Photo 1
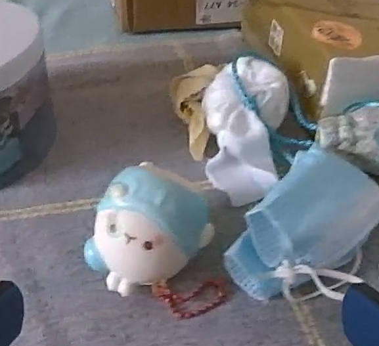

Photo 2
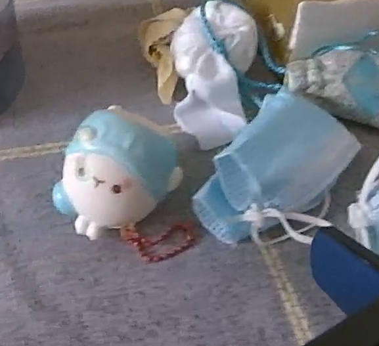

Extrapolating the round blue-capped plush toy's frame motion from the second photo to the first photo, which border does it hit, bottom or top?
bottom

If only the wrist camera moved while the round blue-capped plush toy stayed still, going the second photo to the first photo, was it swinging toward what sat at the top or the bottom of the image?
the top

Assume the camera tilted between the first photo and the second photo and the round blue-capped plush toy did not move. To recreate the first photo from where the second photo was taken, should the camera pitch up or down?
up

